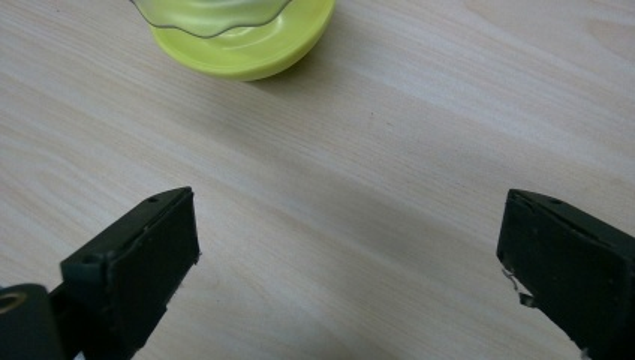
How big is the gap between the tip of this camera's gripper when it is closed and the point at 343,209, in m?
0.049

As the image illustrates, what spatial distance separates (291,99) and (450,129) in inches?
3.18

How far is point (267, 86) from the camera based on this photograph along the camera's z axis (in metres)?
0.173

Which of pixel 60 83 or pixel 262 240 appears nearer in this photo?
pixel 262 240

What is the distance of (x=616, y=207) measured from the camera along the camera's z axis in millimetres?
143

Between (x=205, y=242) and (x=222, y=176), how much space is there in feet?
0.115

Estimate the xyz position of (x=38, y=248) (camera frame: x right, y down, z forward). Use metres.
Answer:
(-0.158, 0.039, 0.183)

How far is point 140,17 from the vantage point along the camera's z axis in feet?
0.623

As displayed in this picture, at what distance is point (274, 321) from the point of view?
0.159 metres

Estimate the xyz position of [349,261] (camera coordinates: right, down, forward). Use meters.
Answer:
(0.016, 0.040, 0.157)

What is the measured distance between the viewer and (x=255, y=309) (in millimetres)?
161

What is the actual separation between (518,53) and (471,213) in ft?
0.268

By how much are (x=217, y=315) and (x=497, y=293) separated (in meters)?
0.134

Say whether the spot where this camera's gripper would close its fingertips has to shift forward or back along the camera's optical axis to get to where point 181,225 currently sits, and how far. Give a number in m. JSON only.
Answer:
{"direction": "back", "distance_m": 0.029}

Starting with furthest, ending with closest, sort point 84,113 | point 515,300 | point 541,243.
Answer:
1. point 84,113
2. point 515,300
3. point 541,243

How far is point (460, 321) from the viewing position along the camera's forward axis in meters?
0.147

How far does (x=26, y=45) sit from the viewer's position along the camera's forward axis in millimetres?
200

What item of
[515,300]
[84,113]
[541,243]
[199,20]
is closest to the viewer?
[541,243]

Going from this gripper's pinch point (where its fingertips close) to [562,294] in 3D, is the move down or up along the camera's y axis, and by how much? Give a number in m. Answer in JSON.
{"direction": "down", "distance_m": 0.018}

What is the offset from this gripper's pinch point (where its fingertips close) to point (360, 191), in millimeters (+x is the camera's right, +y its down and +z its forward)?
(12, -1, 48)

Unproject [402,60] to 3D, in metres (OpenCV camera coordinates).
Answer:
(0.043, -0.060, 0.165)

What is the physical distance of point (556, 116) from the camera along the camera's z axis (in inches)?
5.94

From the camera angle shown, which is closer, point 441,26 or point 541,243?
point 541,243

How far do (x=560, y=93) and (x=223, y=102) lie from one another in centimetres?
16.7

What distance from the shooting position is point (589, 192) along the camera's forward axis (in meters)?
0.145

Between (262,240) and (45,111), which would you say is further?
(45,111)

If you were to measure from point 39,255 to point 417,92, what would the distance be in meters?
0.225
